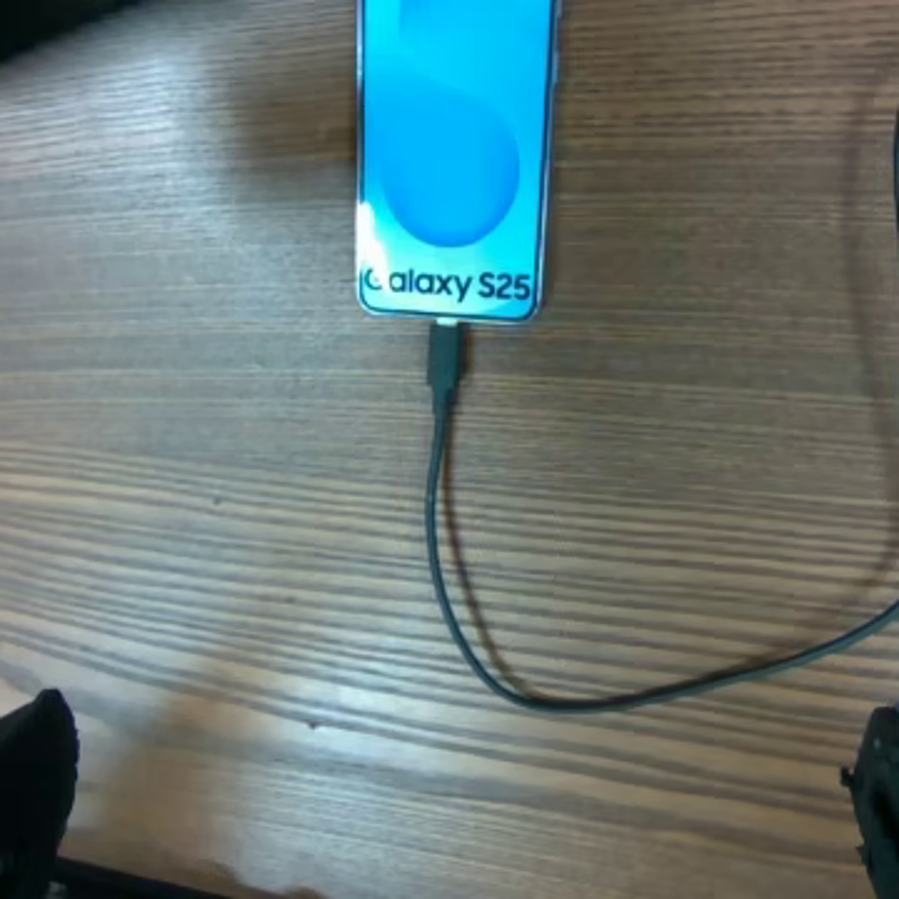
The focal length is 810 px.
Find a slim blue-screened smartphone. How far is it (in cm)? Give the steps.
Position in the image: (455, 53)
Opposite edges: (360, 161), (548, 161)
Size in the image = 548 − 360 = 188 px
True size ≈ 6.8 cm
Depth = focal length × true size / size in the image = 810 × 6.8 / 188 = 29.3 cm
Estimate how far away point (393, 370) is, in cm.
31.6
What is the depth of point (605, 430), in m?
0.30
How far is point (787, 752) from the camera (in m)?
0.31
